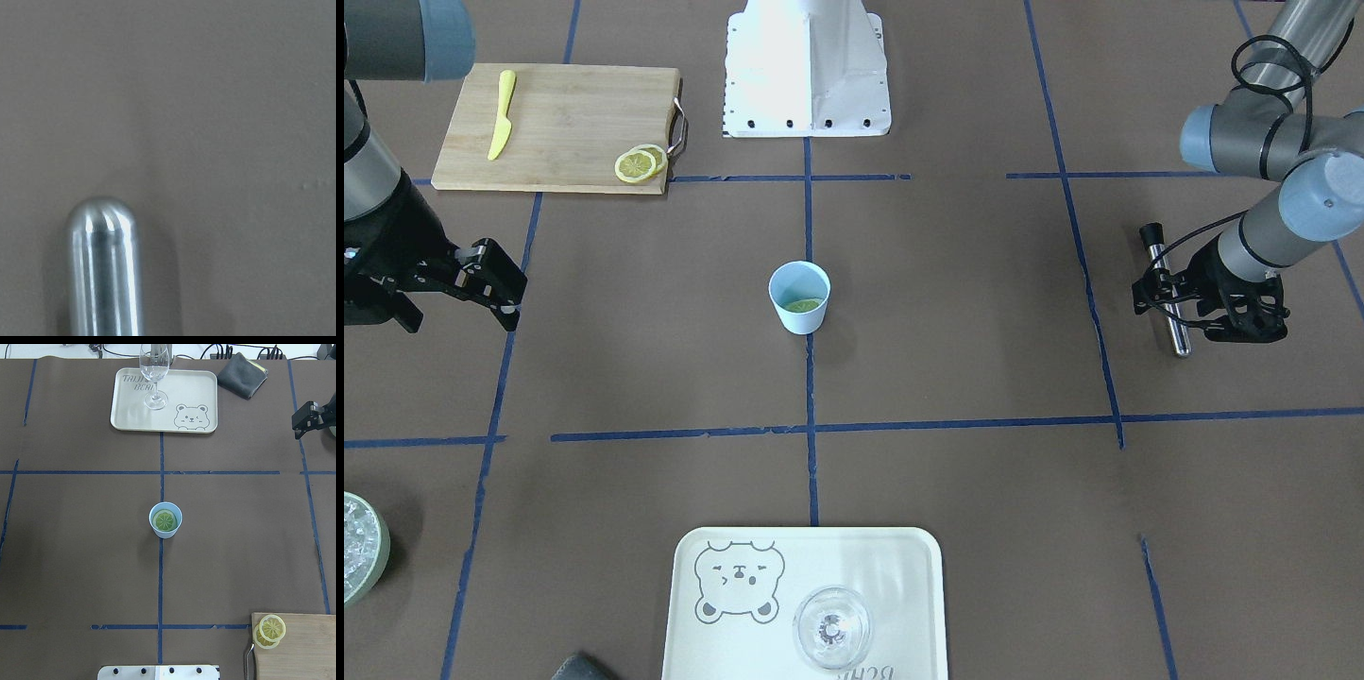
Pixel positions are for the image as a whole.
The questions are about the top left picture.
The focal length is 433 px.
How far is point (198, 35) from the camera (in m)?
0.150
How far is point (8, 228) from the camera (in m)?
0.154
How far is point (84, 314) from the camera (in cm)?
14.4
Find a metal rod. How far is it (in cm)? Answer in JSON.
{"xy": [101, 287], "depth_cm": 14.2}
